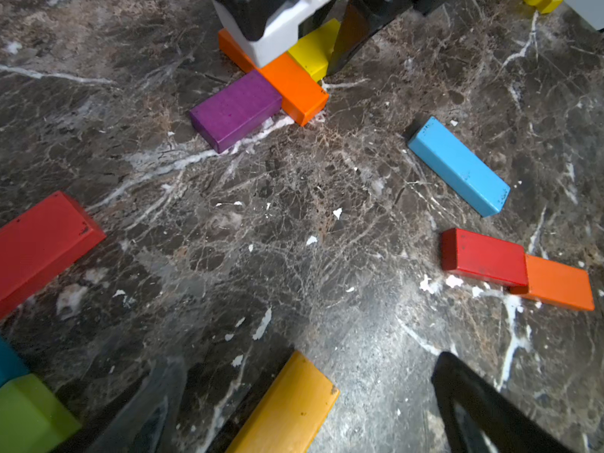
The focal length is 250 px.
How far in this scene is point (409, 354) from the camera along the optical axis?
0.552 ft

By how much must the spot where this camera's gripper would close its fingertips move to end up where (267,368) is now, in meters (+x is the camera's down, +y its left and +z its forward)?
(0.028, 0.021, 0.052)

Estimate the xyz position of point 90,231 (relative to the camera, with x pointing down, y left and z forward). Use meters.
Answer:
(0.002, 0.110, 0.134)

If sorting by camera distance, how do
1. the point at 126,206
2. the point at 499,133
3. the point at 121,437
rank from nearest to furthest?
the point at 121,437 → the point at 126,206 → the point at 499,133

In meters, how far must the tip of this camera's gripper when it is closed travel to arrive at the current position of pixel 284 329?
0.061

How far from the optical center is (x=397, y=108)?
222 mm

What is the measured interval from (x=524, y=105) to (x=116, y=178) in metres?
0.374

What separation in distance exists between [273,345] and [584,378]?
0.237 metres

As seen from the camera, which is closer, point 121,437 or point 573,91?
point 121,437

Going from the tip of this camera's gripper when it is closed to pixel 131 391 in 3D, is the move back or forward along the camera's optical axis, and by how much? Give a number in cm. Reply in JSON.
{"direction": "back", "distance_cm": 2.2}

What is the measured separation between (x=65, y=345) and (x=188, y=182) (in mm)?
101

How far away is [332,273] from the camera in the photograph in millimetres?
171

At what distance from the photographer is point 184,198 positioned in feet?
0.534

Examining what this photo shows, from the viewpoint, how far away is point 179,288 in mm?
149

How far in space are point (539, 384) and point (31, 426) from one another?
0.969ft

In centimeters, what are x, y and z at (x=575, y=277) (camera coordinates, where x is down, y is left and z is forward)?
(3.7, -21.3, 19.7)

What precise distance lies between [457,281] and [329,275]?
10.1 centimetres

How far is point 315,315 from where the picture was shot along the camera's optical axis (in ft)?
0.531

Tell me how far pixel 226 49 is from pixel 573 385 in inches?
13.83

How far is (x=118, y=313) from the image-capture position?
140mm

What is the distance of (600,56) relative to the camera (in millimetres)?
320

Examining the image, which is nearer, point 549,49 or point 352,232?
point 352,232

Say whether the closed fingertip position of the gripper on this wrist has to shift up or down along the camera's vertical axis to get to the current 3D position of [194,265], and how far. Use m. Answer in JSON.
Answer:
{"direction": "up", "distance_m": 0.026}

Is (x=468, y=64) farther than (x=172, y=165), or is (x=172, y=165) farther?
(x=468, y=64)

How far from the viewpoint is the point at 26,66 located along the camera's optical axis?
0.162m

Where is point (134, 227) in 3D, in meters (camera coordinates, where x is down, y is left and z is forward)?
(0.000, 0.100, 0.152)

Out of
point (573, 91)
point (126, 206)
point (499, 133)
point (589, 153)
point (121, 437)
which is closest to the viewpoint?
point (121, 437)
